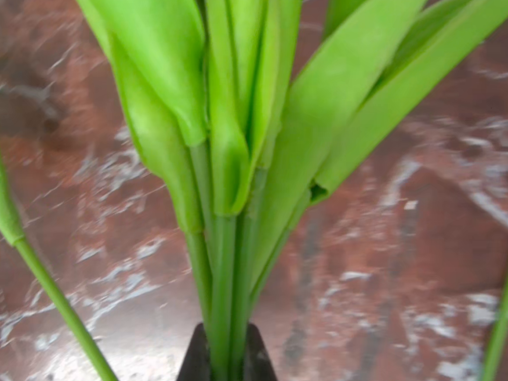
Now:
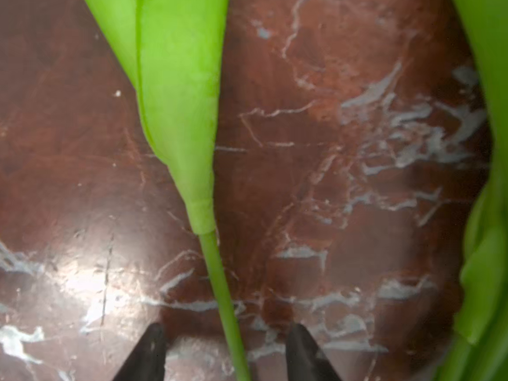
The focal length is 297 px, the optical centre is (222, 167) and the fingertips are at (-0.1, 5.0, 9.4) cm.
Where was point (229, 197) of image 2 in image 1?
[43, 243]
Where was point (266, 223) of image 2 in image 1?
[66, 247]
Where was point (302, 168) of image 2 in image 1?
[71, 212]
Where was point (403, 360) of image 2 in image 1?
[172, 287]
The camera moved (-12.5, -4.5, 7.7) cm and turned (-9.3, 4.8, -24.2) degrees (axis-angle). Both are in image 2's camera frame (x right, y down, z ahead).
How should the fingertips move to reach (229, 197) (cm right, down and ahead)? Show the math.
Match in image 1: (43, 243)
Lens distortion: small
Corrected for the turn = (43, 243) rotated by (9.3, -4.8, 24.2) degrees = (3, 109)
Parallax in x = 3 − 229 = -226 px
Pixels from centre = 3 − 222 = -219 px
Depth = (focal length × move right − pixels from centre × move ahead) / parallax = (297 × (-12.5) − (-219) × 7.7) / (-226) = (-3712.5 − (-1686.3)) / (-226) = -2026.2 / (-226) = 9.0 cm
Right of the camera = (x − centre x) × depth / focal length = (229 − 222) × 9.0 / 297 = 0.2 cm
Down from the camera = (y − centre y) × depth / focal length = (197 − 167) × 9.0 / 297 = 0.9 cm
From the fingertips = (right, down, depth) − fingertips = (0.2, 0.9, 9.0) − (-0.1, 5.0, 9.4) = (0.3, -4.1, -0.4) cm
Would closing now pinch that exact spot? no
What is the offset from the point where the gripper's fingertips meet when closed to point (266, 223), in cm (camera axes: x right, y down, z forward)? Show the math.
Match in image 1: (66, 247)
Lens distortion: small
Corrected for the turn = (66, 247) rotated by (9.3, -4.8, 24.2) degrees = (25, 123)
Parallax in x = 25 − 266 = -241 px
Pixels from centre = 25 − 222 = -197 px
Depth = (focal length × move right − pixels from centre × move ahead) / parallax = (297 × (-12.5) − (-197) × 7.7) / (-241) = (-3712.5 − (-1516.9)) / (-241) = -2195.6 / (-241) = 9.1 cm
Right of the camera = (x − centre x) × depth / focal length = (266 − 222) × 9.1 / 297 = 1.3 cm
Down from the camera = (y − centre y) × depth / focal length = (223 − 167) × 9.1 / 297 = 1.7 cm
From the fingertips = (right, down, depth) − fingertips = (1.3, 1.7, 9.1) − (-0.1, 5.0, 9.4) = (1.4, -3.3, -0.3) cm
Would closing now pinch that exact spot? no
